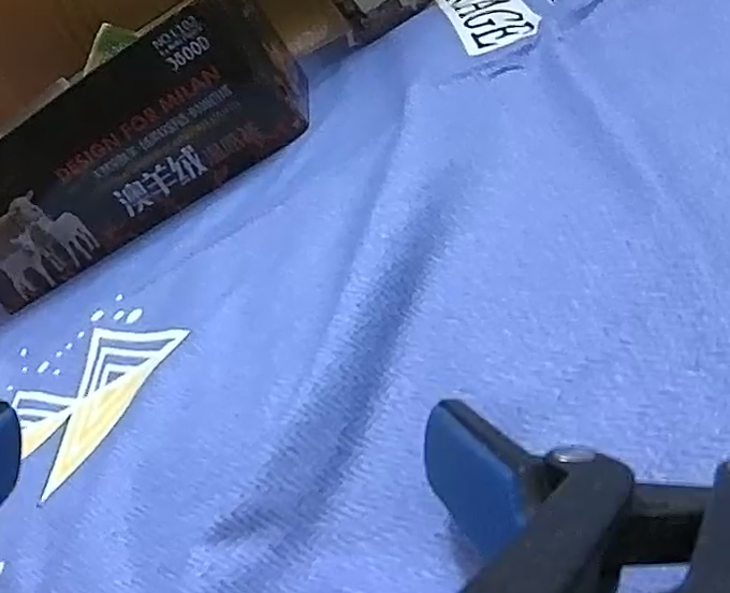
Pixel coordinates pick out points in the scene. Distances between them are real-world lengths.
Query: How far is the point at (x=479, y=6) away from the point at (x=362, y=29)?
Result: 0.109 meters
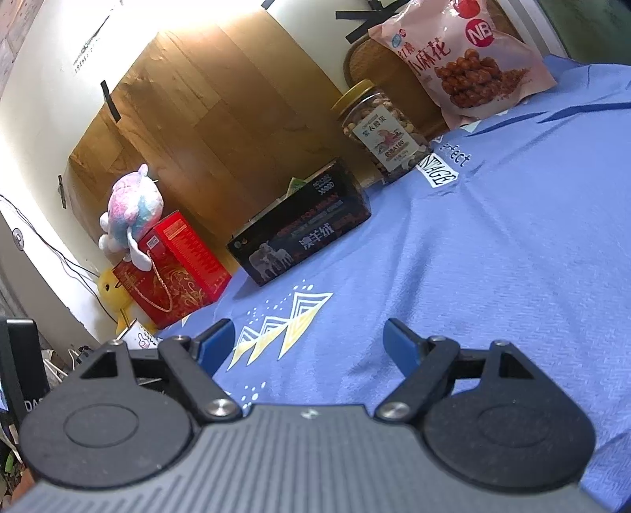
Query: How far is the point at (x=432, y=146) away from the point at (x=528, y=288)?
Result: 0.367 meters
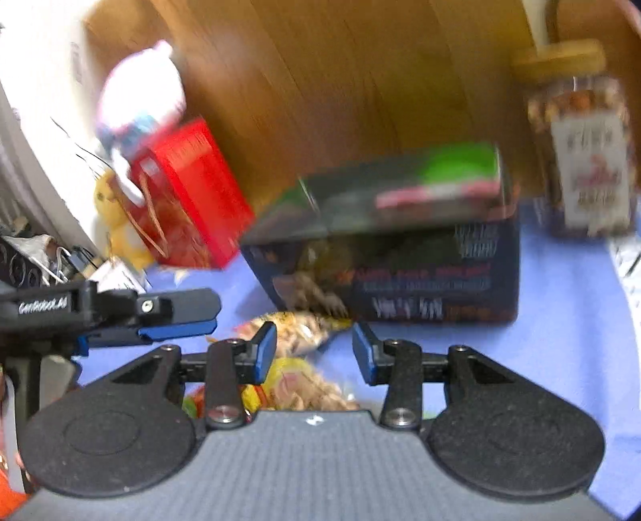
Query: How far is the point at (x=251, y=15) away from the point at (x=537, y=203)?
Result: 0.369 meters
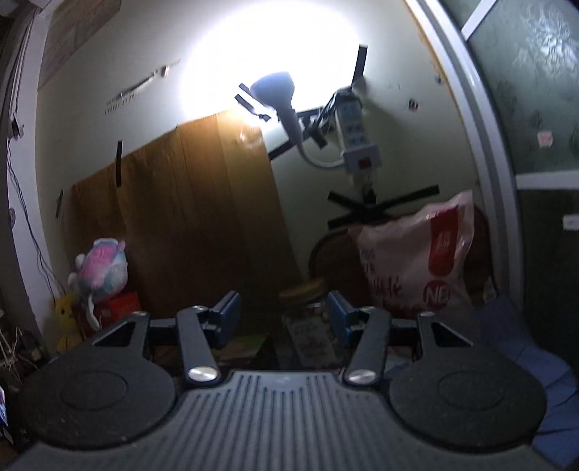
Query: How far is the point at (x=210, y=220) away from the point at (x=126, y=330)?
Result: 0.491 meters
